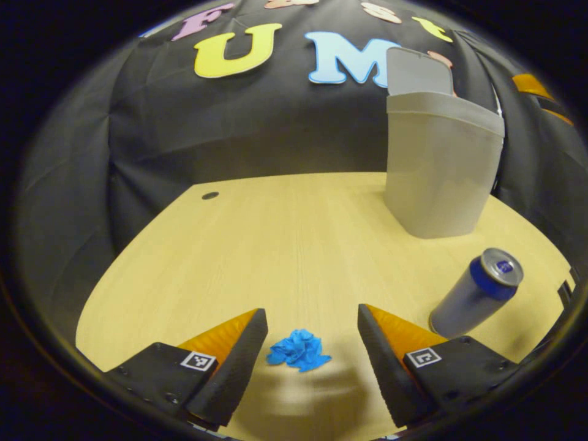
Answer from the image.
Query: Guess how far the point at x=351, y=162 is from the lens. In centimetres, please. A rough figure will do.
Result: ~64 cm
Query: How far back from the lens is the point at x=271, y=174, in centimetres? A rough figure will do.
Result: ~67 cm
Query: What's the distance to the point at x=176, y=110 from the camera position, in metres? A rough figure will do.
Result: ~0.50 m
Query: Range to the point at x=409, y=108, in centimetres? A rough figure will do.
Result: ~25 cm
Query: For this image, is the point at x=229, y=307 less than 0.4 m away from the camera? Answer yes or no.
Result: Yes
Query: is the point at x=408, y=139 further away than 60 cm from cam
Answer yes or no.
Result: No
